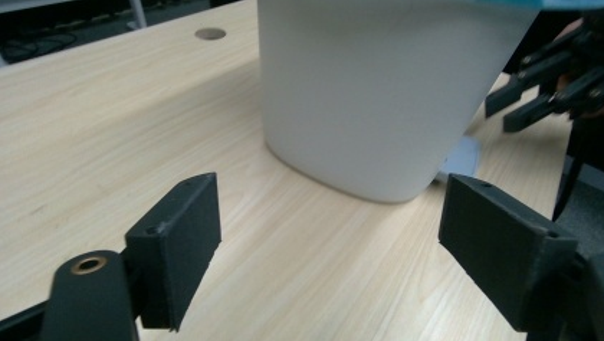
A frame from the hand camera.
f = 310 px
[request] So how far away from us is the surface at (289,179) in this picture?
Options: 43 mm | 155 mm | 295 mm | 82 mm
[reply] 295 mm
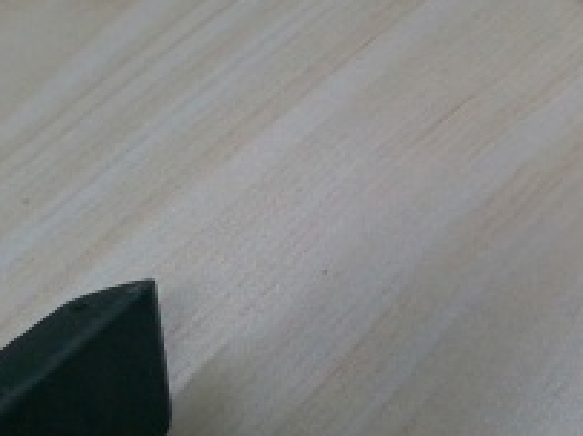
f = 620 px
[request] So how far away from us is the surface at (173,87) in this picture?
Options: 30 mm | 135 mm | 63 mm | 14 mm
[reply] 135 mm
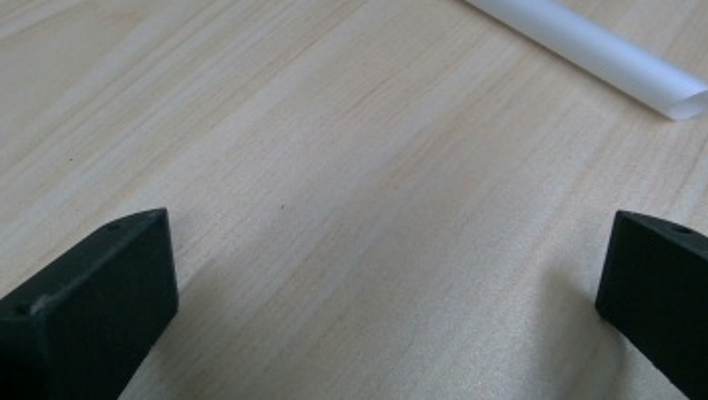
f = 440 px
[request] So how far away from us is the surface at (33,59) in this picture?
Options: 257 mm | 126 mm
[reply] 126 mm
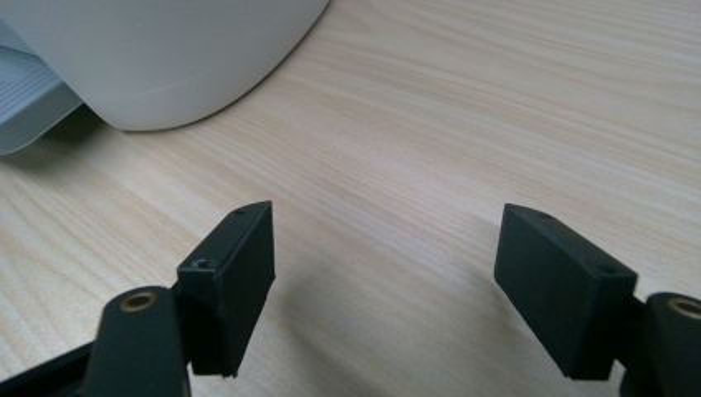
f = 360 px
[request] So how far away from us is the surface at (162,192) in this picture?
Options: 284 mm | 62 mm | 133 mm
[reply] 133 mm
